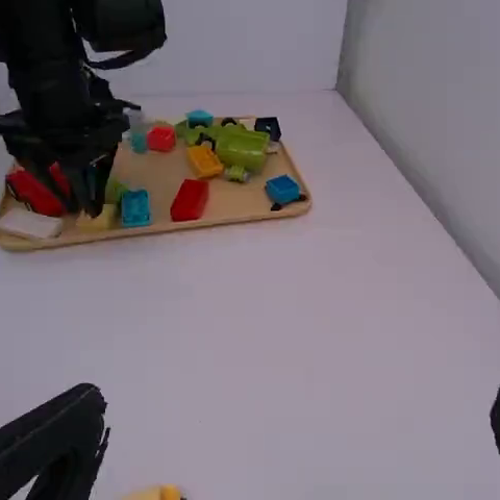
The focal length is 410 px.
- Is the orange block small enough across to fit a 1.6 cm opening?
[A] No
[B] Yes
- A
